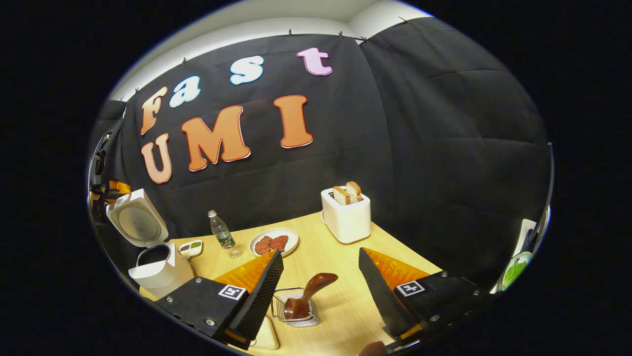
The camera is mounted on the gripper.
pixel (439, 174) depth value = 60 cm.
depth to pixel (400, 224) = 90 cm.
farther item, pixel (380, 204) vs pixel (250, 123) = Pixel (380, 204).
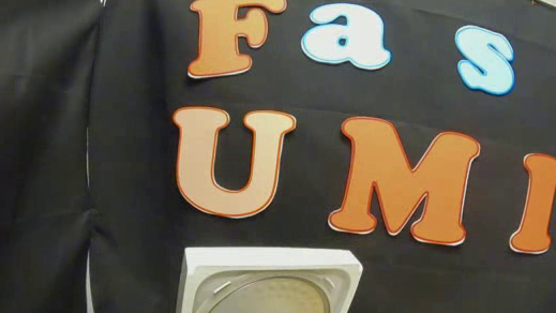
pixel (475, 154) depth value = 78 cm.
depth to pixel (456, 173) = 79 cm.
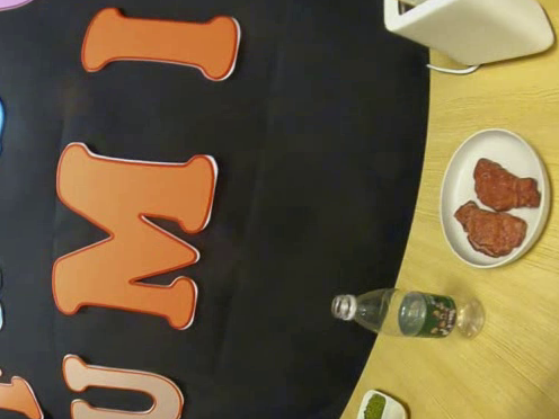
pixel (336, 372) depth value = 77 cm.
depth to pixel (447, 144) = 60 cm.
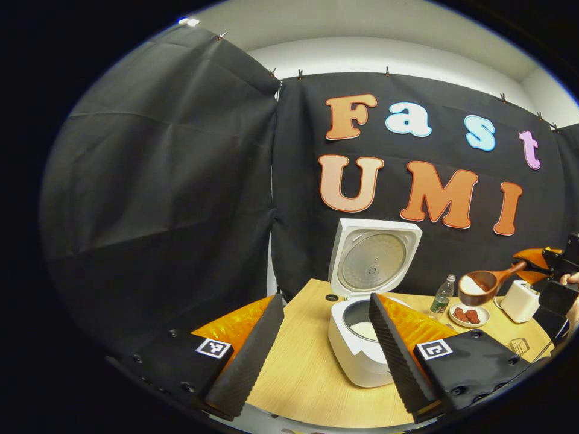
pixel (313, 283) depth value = 88 cm.
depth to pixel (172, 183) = 56 cm.
